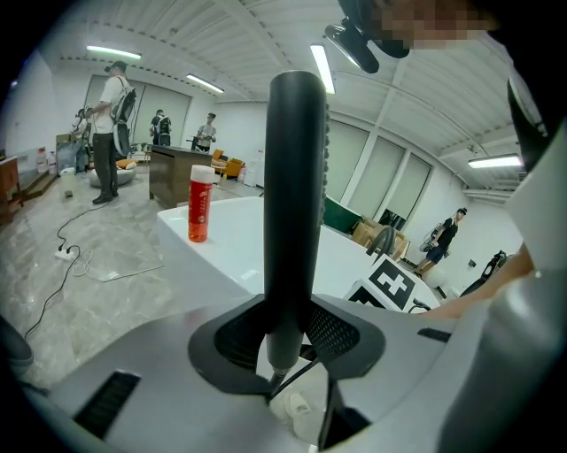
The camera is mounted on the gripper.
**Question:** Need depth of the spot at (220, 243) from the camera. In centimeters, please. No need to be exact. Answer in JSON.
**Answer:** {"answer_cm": 39}

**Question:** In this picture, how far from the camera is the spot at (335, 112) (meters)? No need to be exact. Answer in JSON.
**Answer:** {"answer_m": 2.69}

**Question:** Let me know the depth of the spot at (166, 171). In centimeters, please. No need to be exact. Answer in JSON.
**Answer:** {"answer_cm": 108}

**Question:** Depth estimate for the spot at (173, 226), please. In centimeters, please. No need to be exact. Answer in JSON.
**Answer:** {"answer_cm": 38}

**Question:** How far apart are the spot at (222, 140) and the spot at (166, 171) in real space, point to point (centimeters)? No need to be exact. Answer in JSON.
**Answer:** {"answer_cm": 396}

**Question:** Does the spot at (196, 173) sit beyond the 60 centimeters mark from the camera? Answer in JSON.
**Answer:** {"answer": false}

